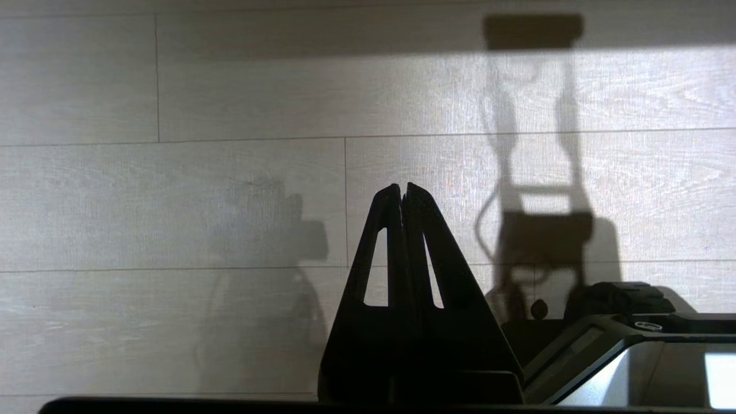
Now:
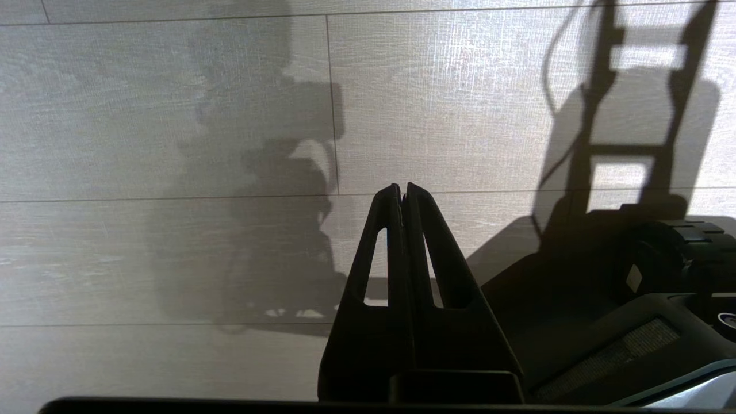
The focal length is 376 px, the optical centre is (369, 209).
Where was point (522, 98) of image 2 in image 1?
[483, 192]
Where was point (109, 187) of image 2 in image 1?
[166, 258]
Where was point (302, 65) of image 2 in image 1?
[325, 169]
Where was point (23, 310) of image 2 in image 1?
[54, 377]
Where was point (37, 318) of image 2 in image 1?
[63, 387]
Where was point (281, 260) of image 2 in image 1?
[296, 325]
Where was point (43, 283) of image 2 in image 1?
[83, 347]
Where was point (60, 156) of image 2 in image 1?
[135, 233]
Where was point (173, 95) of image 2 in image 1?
[231, 188]
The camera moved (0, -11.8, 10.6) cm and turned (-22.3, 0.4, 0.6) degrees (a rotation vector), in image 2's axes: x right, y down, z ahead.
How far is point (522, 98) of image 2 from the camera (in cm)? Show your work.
Same point in image 1: (483, 192)
Lens distortion: small
Corrected for the turn = (483, 192) rotated by (22.3, -0.4, -0.6) degrees = (491, 33)
Disparity in y = 33 − 98 = -65 px
Pixels from centre = 33 − 209 = -176 px
Depth = (focal length × move down − pixels from centre × move ahead) / disparity = (376 × (-11.8) − (-176) × 10.6) / (-65) = (-4436.8 − (-1865.6)) / (-65) = -2571.2 / (-65) = 39.6 cm
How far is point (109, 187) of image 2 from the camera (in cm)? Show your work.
Same point in image 1: (166, 258)
Lens distortion: small
Corrected for the turn = (166, 258) rotated by (22.3, -0.4, -0.6) degrees = (157, 111)
Disparity in y = 111 − 187 = -76 px
Pixels from centre = 111 − 209 = -98 px
Depth = (focal length × move down − pixels from centre × move ahead) / disparity = (376 × (-11.8) − (-98) × 10.6) / (-76) = (-4436.8 − (-1038.8)) / (-76) = -3398 / (-76) = 44.7 cm
